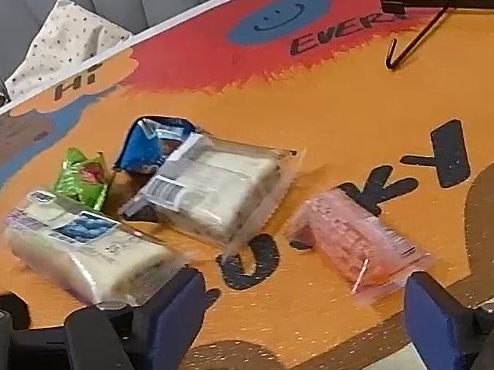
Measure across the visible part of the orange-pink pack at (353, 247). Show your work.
Real span ≈ 2.7 cm
Edge pixels: (337, 271), (376, 217)
Span in the image = √((376 − 337)² + (271 − 217)²) = 67 px
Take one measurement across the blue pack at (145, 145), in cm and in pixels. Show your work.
Real span ≈ 4.8 cm
Edge pixels: (119, 171), (175, 117)
Span in the image = √((175 − 119)² + (171 − 117)²) = 78 px
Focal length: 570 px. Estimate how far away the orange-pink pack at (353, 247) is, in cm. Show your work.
Depth = focal length × real span / span in the image = 570 × 2.7 / 67 = 23.0 cm
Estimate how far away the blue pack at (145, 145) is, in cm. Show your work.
Depth = focal length × real span / span in the image = 570 × 4.8 / 78 = 35.1 cm
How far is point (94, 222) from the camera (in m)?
0.281
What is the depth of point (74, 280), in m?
0.252
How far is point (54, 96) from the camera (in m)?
0.537
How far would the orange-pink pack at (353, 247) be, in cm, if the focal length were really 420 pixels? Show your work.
Depth = focal length × real span / span in the image = 420 × 2.7 / 67 = 16.9 cm
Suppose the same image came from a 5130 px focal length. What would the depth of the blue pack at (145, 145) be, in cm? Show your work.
Depth = focal length × real span / span in the image = 5130 × 4.8 / 78 = 315.7 cm
